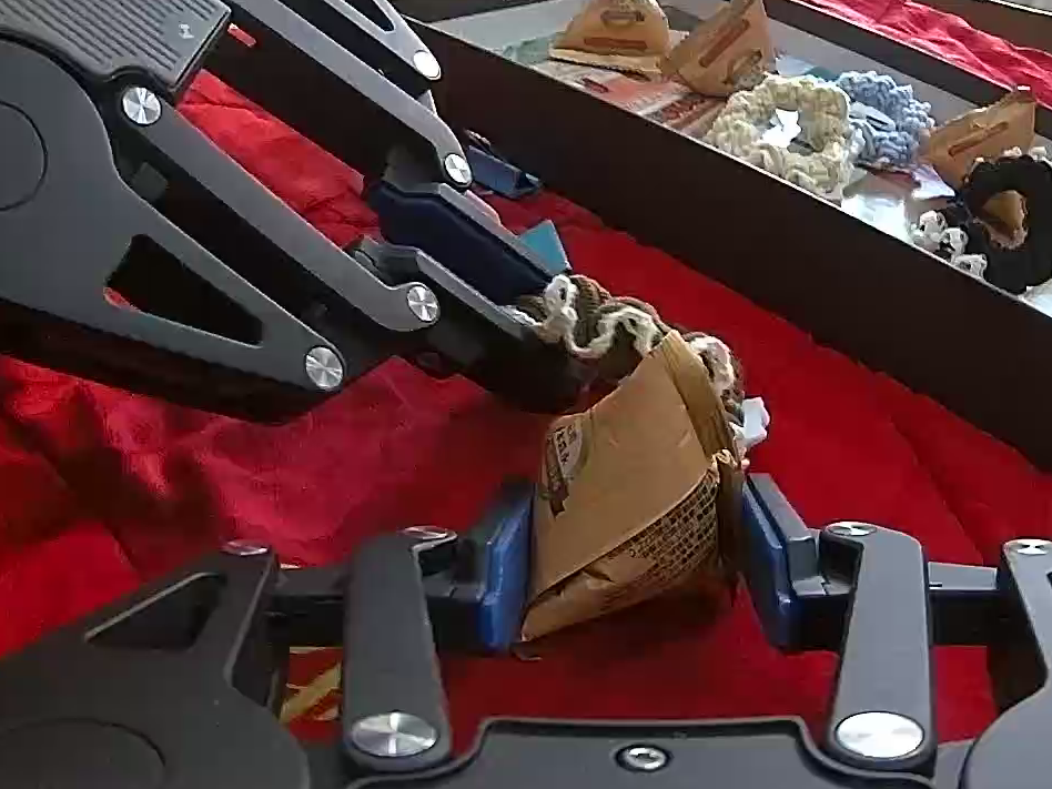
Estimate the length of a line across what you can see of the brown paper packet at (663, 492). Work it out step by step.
True size ≈ 3.2 cm
Endpoints: (539, 480), (737, 500)
Size in the image = sqrt((737 - 539)^2 + (500 - 480)^2) = 199 px
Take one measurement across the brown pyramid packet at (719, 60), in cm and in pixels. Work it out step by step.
True size ≈ 5.0 cm
Endpoints: (691, 88), (767, 16)
Size in the image = sqrt((767 - 691)^2 + (88 - 16)^2) = 105 px
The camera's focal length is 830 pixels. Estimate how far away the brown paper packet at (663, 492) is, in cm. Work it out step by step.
Depth = focal length * true size / size in the image = 830 * 3.2 / 199 = 13.3 cm
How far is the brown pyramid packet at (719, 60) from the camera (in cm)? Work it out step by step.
Depth = focal length * true size / size in the image = 830 * 5.0 / 105 = 39.5 cm
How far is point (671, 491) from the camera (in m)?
0.124
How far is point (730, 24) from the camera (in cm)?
36.9
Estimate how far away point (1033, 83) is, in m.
0.545
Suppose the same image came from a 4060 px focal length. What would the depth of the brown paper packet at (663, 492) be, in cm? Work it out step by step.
Depth = focal length * true size / size in the image = 4060 * 3.2 / 199 = 65.3 cm
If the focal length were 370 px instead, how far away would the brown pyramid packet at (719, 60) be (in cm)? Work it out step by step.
Depth = focal length * true size / size in the image = 370 * 5.0 / 105 = 17.6 cm
